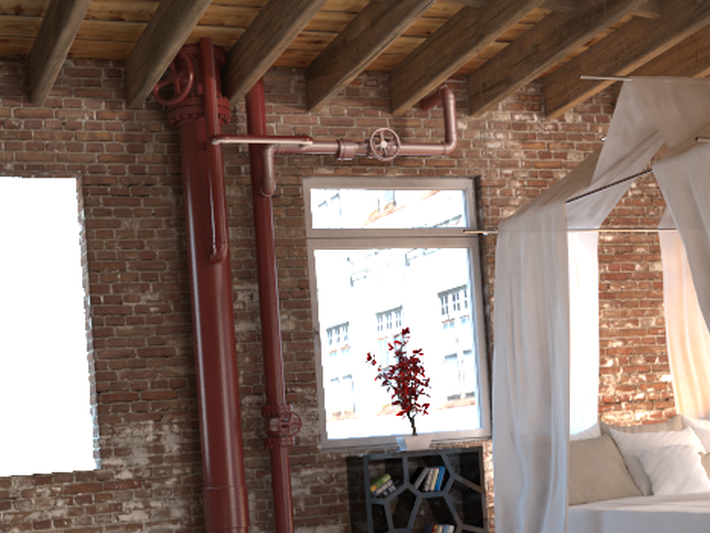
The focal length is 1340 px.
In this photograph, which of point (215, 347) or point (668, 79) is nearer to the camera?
point (668, 79)

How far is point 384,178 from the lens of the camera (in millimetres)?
9113

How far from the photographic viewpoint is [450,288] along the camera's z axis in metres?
9.19

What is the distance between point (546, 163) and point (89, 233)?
324cm

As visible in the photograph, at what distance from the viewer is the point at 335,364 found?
8803 mm

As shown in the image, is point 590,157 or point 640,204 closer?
point 590,157

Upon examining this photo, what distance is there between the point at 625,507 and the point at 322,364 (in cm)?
260

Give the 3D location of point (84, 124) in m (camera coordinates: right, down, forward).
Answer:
(-1.64, -0.85, 8.35)

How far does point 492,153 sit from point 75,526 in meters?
3.77

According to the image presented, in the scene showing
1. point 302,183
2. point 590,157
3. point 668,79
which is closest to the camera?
point 668,79

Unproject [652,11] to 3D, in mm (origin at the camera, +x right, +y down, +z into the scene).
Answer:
(1768, -1505, 8185)

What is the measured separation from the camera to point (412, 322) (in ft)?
29.7

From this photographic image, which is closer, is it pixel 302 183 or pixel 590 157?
pixel 590 157

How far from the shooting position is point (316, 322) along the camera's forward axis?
28.8ft

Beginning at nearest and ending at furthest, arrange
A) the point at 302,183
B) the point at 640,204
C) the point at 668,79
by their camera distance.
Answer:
the point at 668,79 → the point at 302,183 → the point at 640,204

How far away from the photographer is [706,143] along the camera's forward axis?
5.98 metres

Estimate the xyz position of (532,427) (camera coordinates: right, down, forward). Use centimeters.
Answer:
(98, 88, 734)

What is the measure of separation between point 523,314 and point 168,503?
251 centimetres

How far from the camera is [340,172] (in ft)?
29.3

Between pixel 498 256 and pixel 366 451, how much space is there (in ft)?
5.79

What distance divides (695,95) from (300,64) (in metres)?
2.94

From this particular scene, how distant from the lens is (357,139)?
354 inches

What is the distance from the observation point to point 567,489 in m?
6.91
